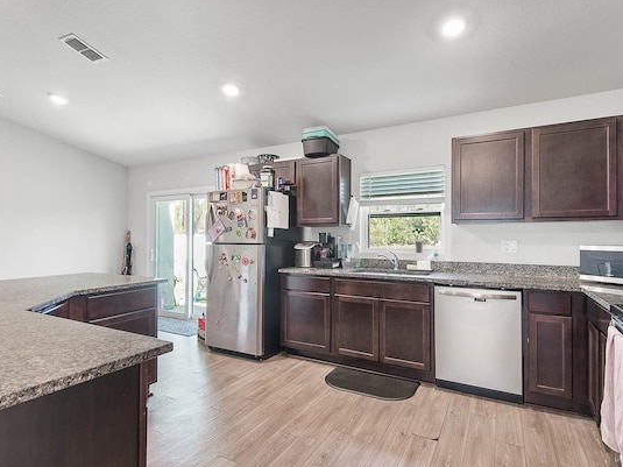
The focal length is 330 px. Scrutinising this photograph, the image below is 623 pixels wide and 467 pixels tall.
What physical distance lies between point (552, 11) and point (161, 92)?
3.33 m

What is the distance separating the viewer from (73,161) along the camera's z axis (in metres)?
5.14

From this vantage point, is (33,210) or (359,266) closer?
(359,266)

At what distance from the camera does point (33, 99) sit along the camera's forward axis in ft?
12.7

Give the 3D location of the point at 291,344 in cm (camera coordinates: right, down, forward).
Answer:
(-21, 115, 348)

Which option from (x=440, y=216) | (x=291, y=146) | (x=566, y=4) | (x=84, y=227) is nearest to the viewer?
(x=566, y=4)

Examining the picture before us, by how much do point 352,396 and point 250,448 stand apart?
3.10ft

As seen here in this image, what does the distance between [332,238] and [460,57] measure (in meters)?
2.13

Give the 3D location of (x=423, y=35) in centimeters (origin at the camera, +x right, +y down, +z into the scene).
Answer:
(78, -138, 233)

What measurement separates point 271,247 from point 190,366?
1398 mm

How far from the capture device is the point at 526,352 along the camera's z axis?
2423mm

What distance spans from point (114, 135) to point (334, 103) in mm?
3257

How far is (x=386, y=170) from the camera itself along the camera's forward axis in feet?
12.1

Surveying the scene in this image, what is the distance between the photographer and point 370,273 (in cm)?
315

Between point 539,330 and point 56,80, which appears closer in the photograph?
point 539,330

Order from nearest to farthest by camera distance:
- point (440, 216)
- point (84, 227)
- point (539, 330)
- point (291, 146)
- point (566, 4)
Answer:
point (566, 4) → point (539, 330) → point (440, 216) → point (291, 146) → point (84, 227)

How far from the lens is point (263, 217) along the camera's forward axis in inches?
135

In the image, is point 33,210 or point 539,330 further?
point 33,210

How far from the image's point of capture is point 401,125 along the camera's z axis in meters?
3.59

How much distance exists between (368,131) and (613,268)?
8.14ft

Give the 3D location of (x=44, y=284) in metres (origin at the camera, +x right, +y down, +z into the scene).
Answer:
(-1.80, 0.35, 2.25)

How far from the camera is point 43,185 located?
4.79 meters

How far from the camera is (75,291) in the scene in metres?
2.04
